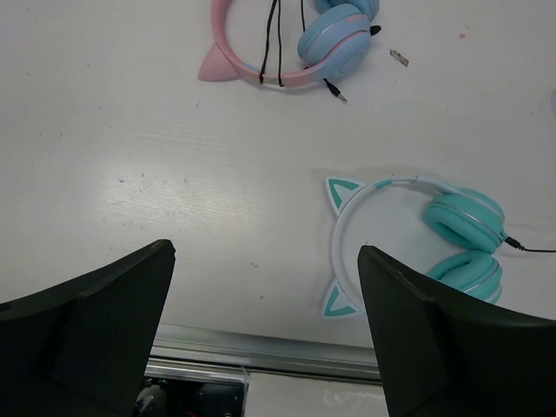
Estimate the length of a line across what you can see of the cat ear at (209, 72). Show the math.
Physical size: about 4.2 cm
Edges: (200, 79), (227, 60)
Size in pixels = sqrt((227 - 200)^2 + (79 - 60)^2) = 33 px
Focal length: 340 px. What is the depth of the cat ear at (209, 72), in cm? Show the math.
Distance = focal length * physical size / size in pixels = 340 * 4.2 / 33 = 43.3 cm
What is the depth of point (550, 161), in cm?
47.0
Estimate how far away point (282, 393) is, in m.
0.403
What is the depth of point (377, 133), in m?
0.447
